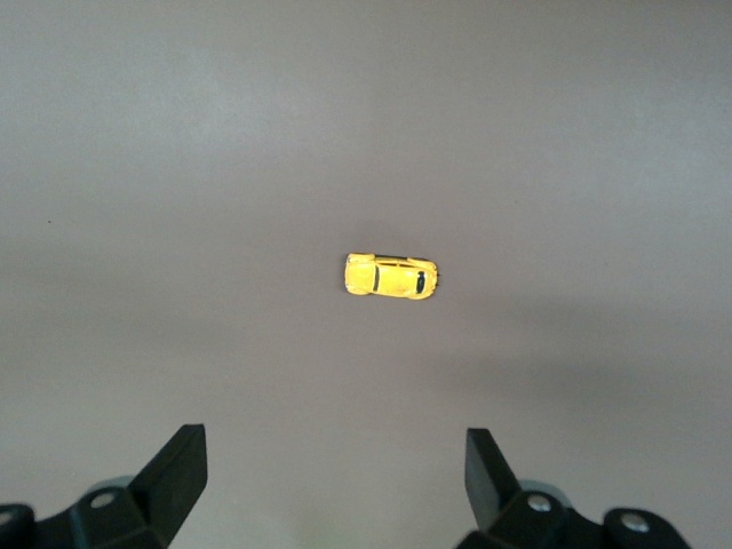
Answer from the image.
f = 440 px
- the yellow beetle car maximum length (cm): 10.4
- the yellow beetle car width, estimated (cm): 4.7
